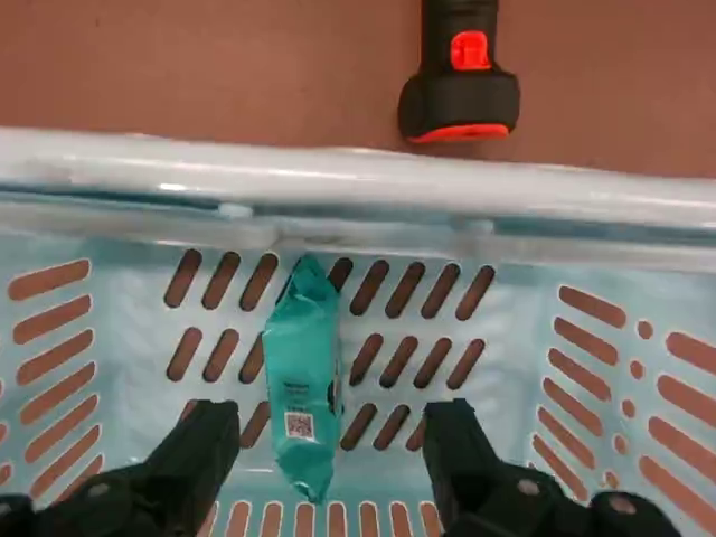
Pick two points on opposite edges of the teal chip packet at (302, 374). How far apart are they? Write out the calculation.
True size ~ 12.9 cm
Edges: (296, 264), (310, 500)
Apparent size = sqrt((310 - 296)**2 + (500 - 264)**2) = 236 px
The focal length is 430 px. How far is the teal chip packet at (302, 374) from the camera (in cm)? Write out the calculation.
Depth = focal length * true size / apparent size = 430 * 12.9 / 236 = 23.5 cm
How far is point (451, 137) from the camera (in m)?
0.186
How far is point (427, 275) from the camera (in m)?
0.264
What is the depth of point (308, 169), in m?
0.074
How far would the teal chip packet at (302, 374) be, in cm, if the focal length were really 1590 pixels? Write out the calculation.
Depth = focal length * true size / apparent size = 1590 * 12.9 / 236 = 86.9 cm
